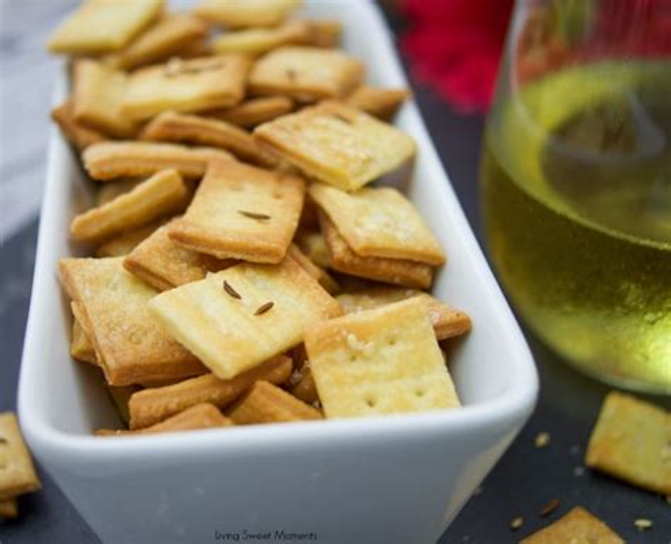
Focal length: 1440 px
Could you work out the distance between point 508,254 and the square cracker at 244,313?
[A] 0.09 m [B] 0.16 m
A
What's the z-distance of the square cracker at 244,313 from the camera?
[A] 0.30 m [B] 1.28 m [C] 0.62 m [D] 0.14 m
A
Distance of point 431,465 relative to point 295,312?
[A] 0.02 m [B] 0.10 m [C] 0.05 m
C
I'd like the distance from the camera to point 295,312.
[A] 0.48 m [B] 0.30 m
B
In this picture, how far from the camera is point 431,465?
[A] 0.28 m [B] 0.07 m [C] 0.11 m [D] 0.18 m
A
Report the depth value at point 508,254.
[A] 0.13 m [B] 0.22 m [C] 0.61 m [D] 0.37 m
D
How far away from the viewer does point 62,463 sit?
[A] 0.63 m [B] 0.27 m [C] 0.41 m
B
